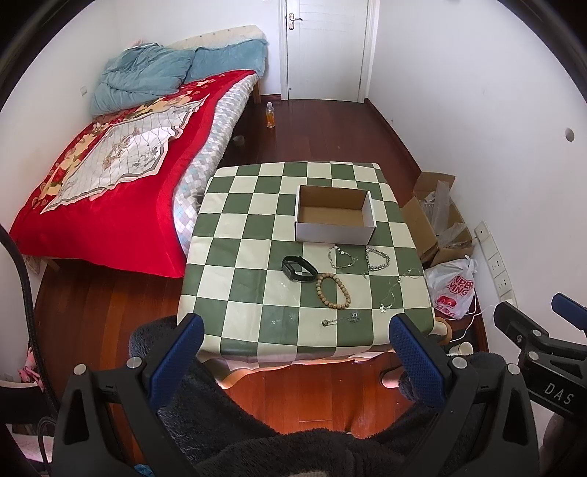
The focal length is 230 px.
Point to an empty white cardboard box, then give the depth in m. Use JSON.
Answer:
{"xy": [334, 215], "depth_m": 0.586}

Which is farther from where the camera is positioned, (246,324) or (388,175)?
(388,175)

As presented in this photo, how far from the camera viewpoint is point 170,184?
0.598 m

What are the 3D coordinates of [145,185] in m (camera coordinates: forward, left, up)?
(0.588, 0.477, 0.204)

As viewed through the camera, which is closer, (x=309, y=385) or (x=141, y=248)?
(x=141, y=248)

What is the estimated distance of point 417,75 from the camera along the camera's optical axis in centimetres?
103.2

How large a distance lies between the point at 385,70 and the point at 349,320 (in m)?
2.192

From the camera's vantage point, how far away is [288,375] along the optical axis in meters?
0.753

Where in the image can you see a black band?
(299, 268)

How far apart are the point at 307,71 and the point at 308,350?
252.6 centimetres

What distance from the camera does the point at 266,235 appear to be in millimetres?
552

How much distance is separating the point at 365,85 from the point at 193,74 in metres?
1.802

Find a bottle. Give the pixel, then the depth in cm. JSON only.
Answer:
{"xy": [270, 116], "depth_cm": 164.9}

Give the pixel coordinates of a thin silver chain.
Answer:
(386, 308)

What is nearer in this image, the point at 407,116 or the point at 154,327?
the point at 154,327

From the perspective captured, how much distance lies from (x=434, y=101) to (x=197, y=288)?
154.6 centimetres

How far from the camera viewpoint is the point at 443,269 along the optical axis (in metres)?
0.825

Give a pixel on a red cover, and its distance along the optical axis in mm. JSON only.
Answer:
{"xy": [137, 211], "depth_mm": 564}

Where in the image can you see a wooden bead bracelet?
(333, 291)

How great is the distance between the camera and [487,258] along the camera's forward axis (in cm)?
73.9

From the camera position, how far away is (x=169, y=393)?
0.066 metres

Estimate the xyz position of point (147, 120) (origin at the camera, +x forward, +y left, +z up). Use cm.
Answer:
(100.0, 90.3, 78.8)

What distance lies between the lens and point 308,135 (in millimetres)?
1651
